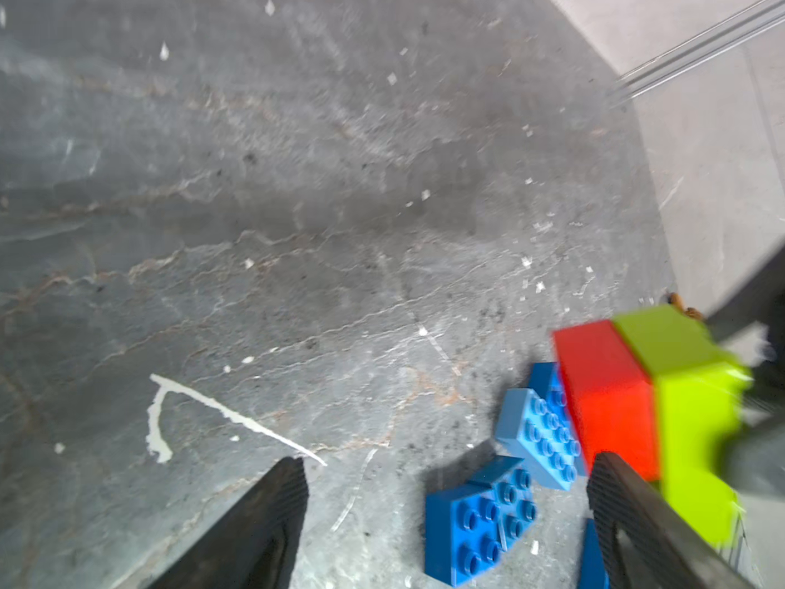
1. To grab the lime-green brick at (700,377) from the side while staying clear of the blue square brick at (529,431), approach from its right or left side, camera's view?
Right.
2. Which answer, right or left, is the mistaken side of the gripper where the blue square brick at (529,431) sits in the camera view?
Left.
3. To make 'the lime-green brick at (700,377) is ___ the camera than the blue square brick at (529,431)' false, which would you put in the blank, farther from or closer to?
Farther from.
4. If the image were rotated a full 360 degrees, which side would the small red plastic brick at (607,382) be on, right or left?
Right.
